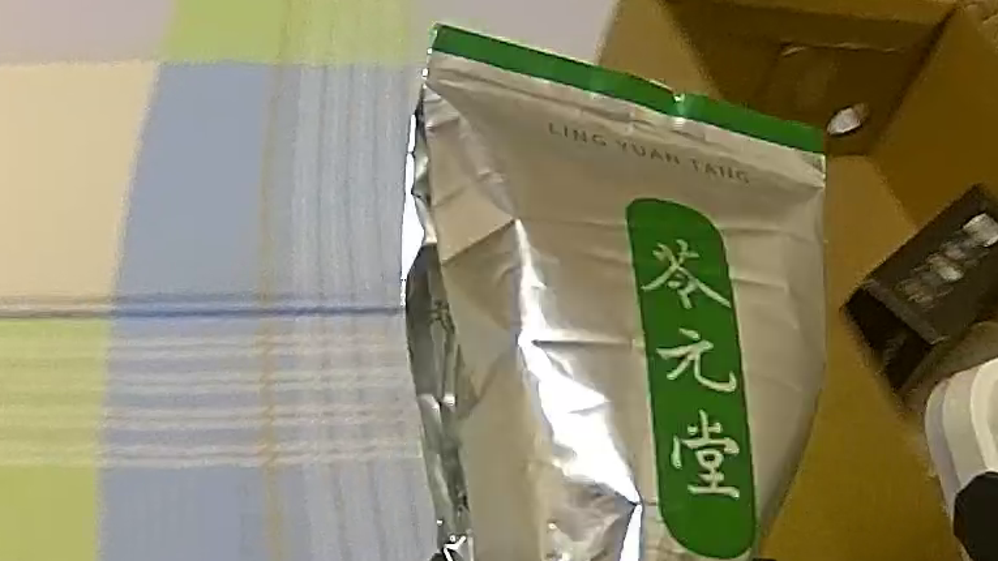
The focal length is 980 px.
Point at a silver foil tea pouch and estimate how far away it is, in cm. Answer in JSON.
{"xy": [609, 242], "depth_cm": 15.1}
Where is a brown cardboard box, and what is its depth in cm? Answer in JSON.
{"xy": [864, 536], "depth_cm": 31.8}
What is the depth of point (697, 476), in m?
0.137
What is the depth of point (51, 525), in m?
0.322
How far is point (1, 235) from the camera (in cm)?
38.7
